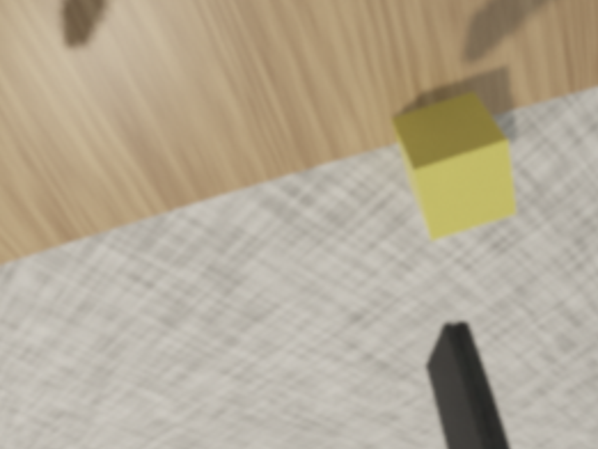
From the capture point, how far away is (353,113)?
0.165 m

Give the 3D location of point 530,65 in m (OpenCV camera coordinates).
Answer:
(0.071, -0.048, 0.158)

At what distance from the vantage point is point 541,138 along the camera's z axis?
0.176 metres

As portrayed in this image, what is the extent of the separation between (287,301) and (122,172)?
0.083m

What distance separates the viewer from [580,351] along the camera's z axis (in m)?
0.263

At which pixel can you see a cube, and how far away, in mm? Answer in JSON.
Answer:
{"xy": [457, 166], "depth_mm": 146}

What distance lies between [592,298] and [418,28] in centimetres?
16.0

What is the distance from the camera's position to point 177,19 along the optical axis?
0.460 ft

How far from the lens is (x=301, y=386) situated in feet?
0.842

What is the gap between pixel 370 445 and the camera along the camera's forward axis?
304 millimetres

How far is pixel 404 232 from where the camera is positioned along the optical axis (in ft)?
0.649

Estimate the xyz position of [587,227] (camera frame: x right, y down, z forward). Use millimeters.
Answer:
(116, 1, 205)

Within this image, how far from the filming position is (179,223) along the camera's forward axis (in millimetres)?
187
